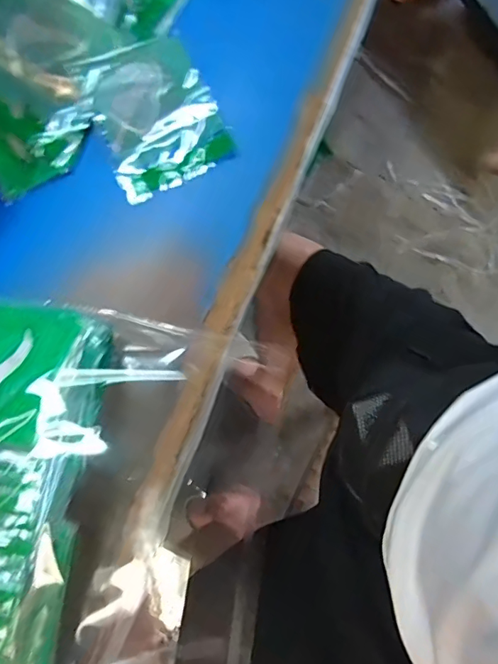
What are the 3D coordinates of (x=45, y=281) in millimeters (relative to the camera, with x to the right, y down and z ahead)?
(-184, -45, 433)

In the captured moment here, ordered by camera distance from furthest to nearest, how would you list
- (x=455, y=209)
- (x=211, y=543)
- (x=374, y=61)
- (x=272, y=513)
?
(x=374, y=61)
(x=455, y=209)
(x=272, y=513)
(x=211, y=543)

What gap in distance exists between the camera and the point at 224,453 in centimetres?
107.8

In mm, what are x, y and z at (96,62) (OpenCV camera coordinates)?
(-138, -244, 432)

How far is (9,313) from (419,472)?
0.387 m

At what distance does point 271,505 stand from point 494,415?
0.731 meters

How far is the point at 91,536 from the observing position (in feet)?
1.285

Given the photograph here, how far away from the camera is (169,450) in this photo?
1.286 feet

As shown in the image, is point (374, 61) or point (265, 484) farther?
point (374, 61)

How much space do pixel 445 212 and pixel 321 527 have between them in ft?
3.167

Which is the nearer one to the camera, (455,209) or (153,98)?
(153,98)

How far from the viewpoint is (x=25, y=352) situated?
32.1 centimetres

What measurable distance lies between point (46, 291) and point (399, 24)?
1.409m

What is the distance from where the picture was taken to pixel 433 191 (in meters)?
1.233

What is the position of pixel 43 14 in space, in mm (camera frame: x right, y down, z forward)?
(-179, -276, 416)

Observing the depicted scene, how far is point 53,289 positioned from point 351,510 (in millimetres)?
380

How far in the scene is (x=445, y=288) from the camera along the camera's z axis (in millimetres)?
1172

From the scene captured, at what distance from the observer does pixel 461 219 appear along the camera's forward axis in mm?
1211

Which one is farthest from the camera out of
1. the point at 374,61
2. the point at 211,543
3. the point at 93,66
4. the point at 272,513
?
the point at 374,61

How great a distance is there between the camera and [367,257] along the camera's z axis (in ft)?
4.019

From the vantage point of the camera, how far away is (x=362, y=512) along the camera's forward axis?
517 millimetres

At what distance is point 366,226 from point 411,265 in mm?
150
